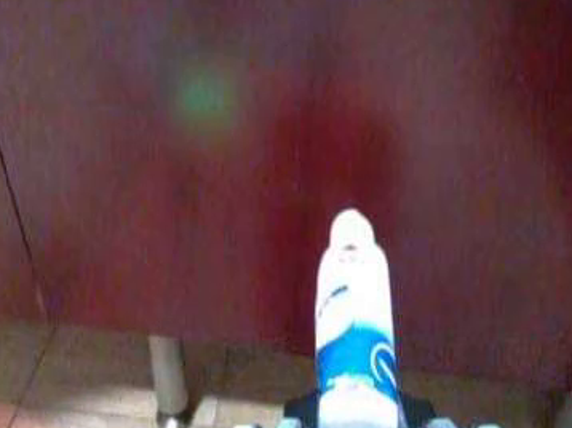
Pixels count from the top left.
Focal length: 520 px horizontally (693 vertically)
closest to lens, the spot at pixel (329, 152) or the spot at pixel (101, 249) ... The spot at pixel (329, 152).
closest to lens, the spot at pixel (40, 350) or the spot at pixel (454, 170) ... The spot at pixel (454, 170).
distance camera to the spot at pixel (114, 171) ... 55.6 cm.
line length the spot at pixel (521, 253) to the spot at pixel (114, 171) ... 44.2 cm.
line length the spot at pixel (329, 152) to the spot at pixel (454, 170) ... 12.7 cm.
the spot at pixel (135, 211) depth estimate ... 57.9 cm.
